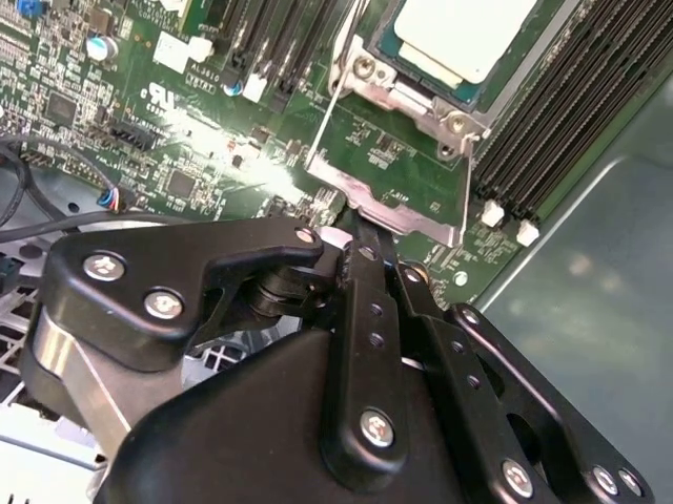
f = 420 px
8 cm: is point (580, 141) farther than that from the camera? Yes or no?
Yes.
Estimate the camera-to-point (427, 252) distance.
21.3 cm.
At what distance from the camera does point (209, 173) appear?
19.5 cm.
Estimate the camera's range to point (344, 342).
7.8 cm.
